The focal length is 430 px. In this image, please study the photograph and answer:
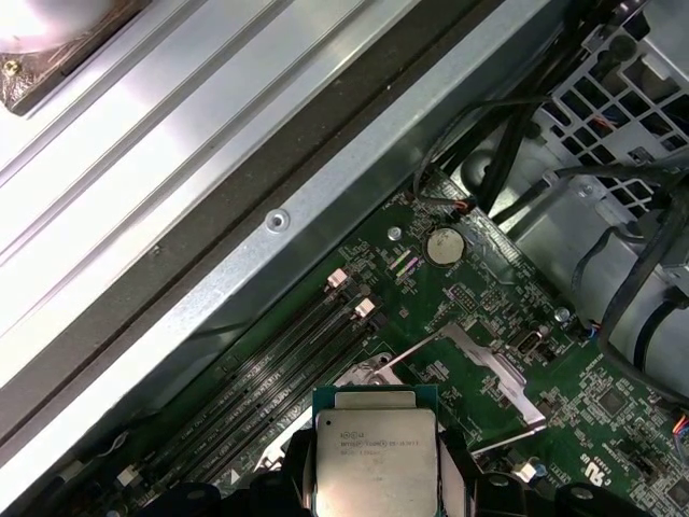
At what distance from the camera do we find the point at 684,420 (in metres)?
0.208

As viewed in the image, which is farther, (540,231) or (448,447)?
(540,231)

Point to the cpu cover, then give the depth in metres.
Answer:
(503, 373), 0.227 metres

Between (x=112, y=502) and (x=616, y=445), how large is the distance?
273 millimetres

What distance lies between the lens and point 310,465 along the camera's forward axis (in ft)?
0.468

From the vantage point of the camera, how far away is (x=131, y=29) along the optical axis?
0.267 m

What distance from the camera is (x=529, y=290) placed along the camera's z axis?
0.232m

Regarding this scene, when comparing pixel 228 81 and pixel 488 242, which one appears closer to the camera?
pixel 488 242

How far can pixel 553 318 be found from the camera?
0.231 meters

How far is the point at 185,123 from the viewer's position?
262 millimetres

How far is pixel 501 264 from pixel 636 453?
0.123m

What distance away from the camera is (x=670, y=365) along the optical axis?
0.237 metres

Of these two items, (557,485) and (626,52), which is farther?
(557,485)

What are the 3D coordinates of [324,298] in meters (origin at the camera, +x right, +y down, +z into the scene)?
(-0.010, 0.018, 0.233)

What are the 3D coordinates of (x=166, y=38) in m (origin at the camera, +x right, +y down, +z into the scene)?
(-0.111, -0.143, 0.267)

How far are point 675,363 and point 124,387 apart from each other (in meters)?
0.278

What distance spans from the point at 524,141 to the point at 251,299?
0.621 feet

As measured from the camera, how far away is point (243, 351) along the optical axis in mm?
233
